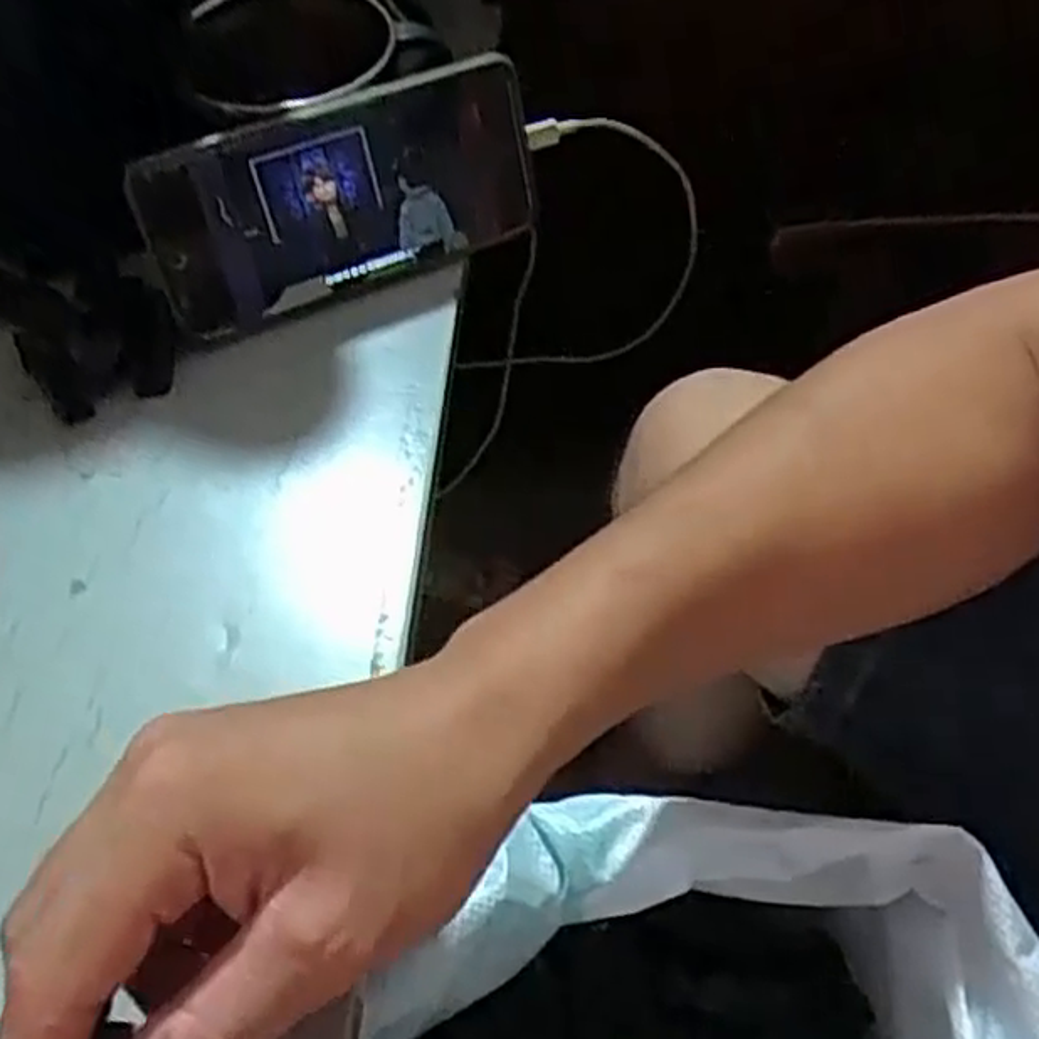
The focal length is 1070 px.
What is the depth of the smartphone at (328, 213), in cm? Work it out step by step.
Opposite edges: (150, 259), (526, 134)
Actual span across the view ≈ 15.9 cm
Span in the image = √((526 - 150)² + (259 - 134)²) = 396 px
Distance from the camera = focal length · actual span / span in the image = 1070 · 15.9 / 396 = 43.0 cm
